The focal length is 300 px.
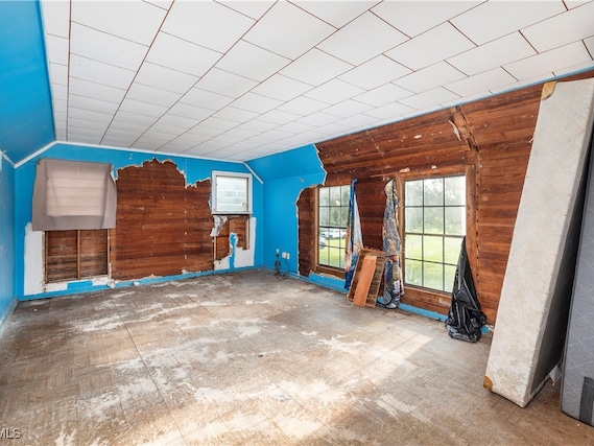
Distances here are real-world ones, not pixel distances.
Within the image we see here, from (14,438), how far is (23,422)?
5.9 inches

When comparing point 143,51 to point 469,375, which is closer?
point 143,51

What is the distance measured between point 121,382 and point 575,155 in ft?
12.5

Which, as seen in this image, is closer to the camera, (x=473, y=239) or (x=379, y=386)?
(x=379, y=386)

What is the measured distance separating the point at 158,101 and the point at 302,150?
9.26ft

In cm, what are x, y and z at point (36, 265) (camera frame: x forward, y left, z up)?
(470, 426, -70)

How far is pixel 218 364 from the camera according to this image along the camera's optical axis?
2785 millimetres

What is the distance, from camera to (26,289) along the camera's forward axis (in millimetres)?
4635

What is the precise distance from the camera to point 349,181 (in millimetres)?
5348

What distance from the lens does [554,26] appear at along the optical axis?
2.01 meters

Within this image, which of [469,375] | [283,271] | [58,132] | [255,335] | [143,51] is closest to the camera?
[143,51]

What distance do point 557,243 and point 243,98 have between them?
2.97 meters

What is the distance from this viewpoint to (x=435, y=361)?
291 cm

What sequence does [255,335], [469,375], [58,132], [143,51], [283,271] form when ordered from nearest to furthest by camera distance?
1. [143,51]
2. [469,375]
3. [255,335]
4. [58,132]
5. [283,271]

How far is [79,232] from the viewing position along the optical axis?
5074mm

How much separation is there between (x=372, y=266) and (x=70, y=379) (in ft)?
12.6

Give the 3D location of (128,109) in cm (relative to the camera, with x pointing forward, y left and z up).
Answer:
(343, 197, 133)

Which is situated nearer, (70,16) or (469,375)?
(70,16)

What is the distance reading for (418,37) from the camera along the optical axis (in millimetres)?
2110

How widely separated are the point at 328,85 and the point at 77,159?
183 inches

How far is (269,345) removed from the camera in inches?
126

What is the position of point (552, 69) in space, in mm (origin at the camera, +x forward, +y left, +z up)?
(2593, -2102, 1265)

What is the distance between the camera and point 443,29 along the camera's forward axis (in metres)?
2.04
